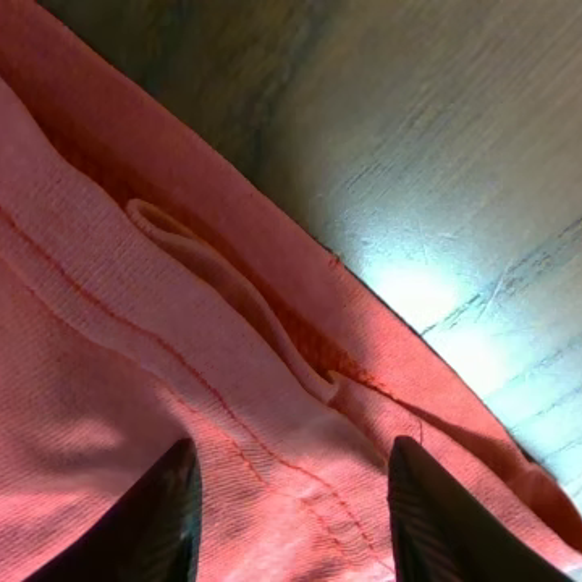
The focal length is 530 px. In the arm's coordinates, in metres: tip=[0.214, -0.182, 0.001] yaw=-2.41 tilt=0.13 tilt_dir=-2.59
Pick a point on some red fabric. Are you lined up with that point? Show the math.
Red fabric: at (60, 304)
Spot straight below the gripper: (286, 460)
Offset right in the image ≈ -0.035 m
Offset up in the image ≈ 0.036 m
Image right, in the arm's axes = (cos(yaw), sin(yaw)) = (cos(-2.41), sin(-2.41)) = (-0.744, -0.668)
Image up, in the arm's axes = (-sin(yaw), cos(yaw)) = (0.668, -0.744)
Move = offset right * image right + offset up * image up = -0.035 * (-0.744, -0.668) + 0.036 * (0.668, -0.744) = (0.050, -0.003) m
New position = tip + move = (0.214, -0.182) + (0.050, -0.003) = (0.264, -0.185) m
Distance to move = sqrt(0.050^2 + (-0.003)^2) = 0.050 m
Lined up (within 0.02 m)? 0.050 >= 0.02, so no
